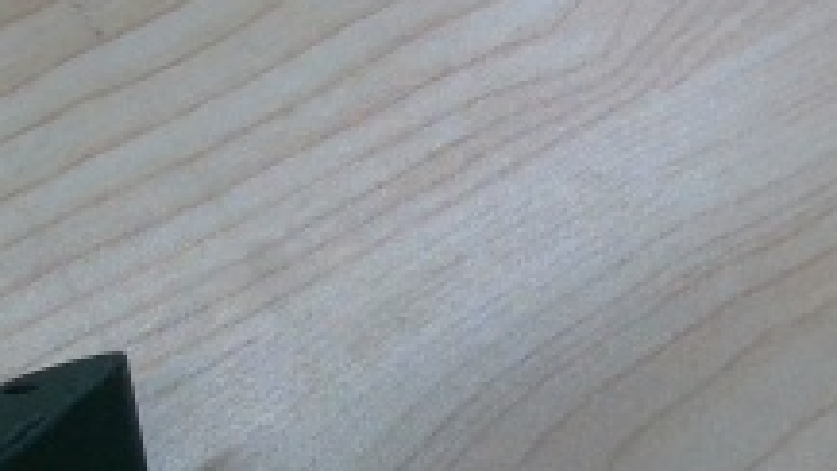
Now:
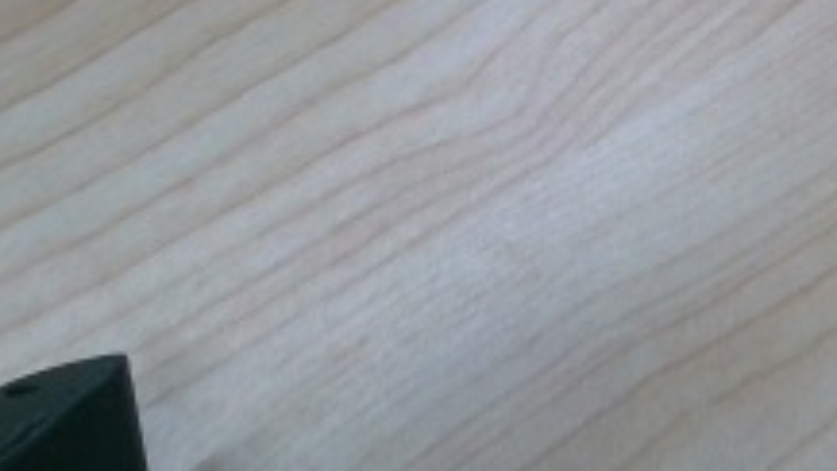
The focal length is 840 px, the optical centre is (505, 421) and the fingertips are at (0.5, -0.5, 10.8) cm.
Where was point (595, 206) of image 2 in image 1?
[679, 142]
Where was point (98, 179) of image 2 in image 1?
[204, 104]
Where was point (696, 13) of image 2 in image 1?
out of view
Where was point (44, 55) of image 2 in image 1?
out of view
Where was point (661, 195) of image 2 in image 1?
[743, 132]
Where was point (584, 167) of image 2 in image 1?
[668, 106]
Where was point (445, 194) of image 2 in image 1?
[537, 127]
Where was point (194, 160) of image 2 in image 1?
[295, 89]
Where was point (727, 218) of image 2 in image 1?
[808, 155]
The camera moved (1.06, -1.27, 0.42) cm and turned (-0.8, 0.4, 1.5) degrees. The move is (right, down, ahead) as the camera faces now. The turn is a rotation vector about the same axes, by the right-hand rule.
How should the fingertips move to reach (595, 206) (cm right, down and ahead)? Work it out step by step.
Same point in image 1: (679, 142)
Lens distortion: small
Without the rotation = (679, 142) rotated by (0.8, -0.4, -1.5) degrees = (666, 125)
Disparity in y = 125 - 206 = -81 px
Pixels from centre = 125 - 421 = -296 px
Depth = (focal length × move down - pixels from centre × move ahead) / disparity = (840 × (-1.27) - (-296) × 0.42) / (-81) = (-1066.8 - (-124.32)) / (-81) = -942.48 / (-81) = 11.6 cm
Right of the camera = (x - centre x) × depth / focal length = (595 - 505) × 11.6 / 840 = 1.2 cm
Down from the camera = (y - centre y) × depth / focal length = (206 - 421) × 11.6 / 840 = -3.0 cm
From the fingertips = (right, down, depth) - fingertips = (1.2, -3.0, 11.6) - (0.5, -0.5, 10.8) = (0.7, -2.5, 0.8) cm
Would closing now pinch that exact spot? no
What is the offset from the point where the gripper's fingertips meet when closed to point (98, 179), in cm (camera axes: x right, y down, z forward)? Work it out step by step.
Same point in image 1: (204, 104)
Lens distortion: small
Without the rotation = (204, 104) rotated by (0.8, -0.4, -1.5) degrees = (187, 98)
Disparity in x = 187 - 98 = 89 px
Pixels from centre = 187 - 505 = -318 px
Depth = (focal length × move right - pixels from centre × move ahead) / disparity = (840 × 1.06 - (-318) × 0.42) / 89 = (890.4 - (-133.56)) / 89 = 1023.96 / 89 = 11.5 cm
Right of the camera = (x - centre x) × depth / focal length = (98 - 505) × 11.5 / 840 = -5.6 cm
Down from the camera = (y - centre y) × depth / focal length = (179 - 421) × 11.5 / 840 = -3.3 cm
From the fingertips = (right, down, depth) - fingertips = (-5.6, -3.3, 11.5) - (0.5, -0.5, 10.8) = (-6.1, -2.8, 0.7) cm
Would closing now pinch that exact spot? no
